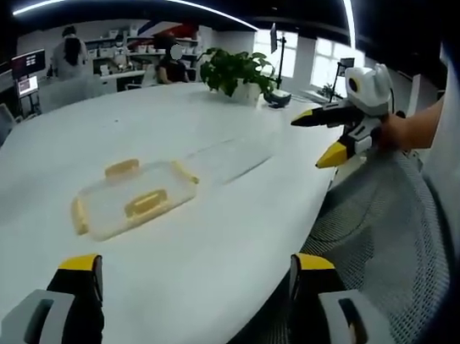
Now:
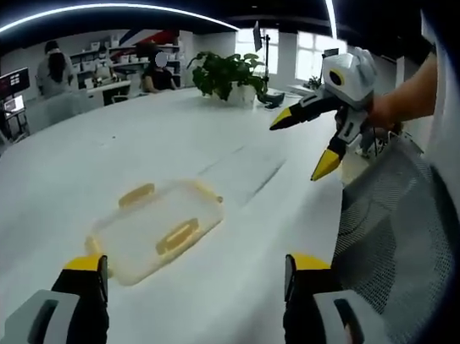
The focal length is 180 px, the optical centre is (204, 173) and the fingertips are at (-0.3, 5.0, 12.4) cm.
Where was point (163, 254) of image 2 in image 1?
[132, 217]
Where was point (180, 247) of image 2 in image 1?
[148, 213]
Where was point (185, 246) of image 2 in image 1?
[153, 214]
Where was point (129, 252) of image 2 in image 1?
[105, 214]
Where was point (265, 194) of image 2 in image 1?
[244, 182]
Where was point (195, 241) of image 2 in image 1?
[163, 211]
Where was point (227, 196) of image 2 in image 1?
[204, 179]
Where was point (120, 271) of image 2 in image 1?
[94, 229]
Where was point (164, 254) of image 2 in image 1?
[132, 217]
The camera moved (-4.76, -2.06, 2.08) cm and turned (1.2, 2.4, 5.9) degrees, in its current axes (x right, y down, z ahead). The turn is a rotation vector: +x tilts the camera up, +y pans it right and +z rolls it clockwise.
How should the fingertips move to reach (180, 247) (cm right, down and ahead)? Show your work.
Same point in image 1: (148, 213)
Lens distortion: small
Without the rotation = (148, 213) rotated by (-1.2, -2.4, -5.9) degrees = (144, 224)
Shift in x = 144 - 180 = -36 px
Pixels from centre = 144 - 204 = -60 px
Depth = (focal length * move right - pixels from centre * move ahead) / shift = (180 * (-4.76) - (-60) * 2.08) / (-36) = (-856.8 - (-124.8)) / (-36) = -732 / (-36) = 20.3 cm
Right of the camera ≈ -2.9 cm
Down from the camera ≈ 9.0 cm
From the fingertips = (right, down, depth) - fingertips = (-2.9, 9.0, 20.3) - (-0.3, 5.0, 12.4) = (-2.6, 4.0, 7.9) cm
If I closed now, would that point be between the fingertips? no
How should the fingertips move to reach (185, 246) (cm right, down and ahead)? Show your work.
Same point in image 1: (153, 214)
Lens distortion: small
Without the rotation = (153, 214) rotated by (-1.2, -2.4, -5.9) degrees = (149, 224)
Shift in x = 149 - 185 = -36 px
Pixels from centre = 149 - 204 = -55 px
Depth = (focal length * move right - pixels from centre * move ahead) / shift = (180 * (-4.76) - (-55) * 2.08) / (-36) = (-856.8 - (-114.4)) / (-36) = -742.4 / (-36) = 20.6 cm
Right of the camera ≈ -2.3 cm
Down from the camera ≈ 8.9 cm
From the fingertips = (right, down, depth) - fingertips = (-2.3, 8.9, 20.6) - (-0.3, 5.0, 12.4) = (-2.0, 3.9, 8.2) cm
If I closed now, would that point be between the fingertips? no
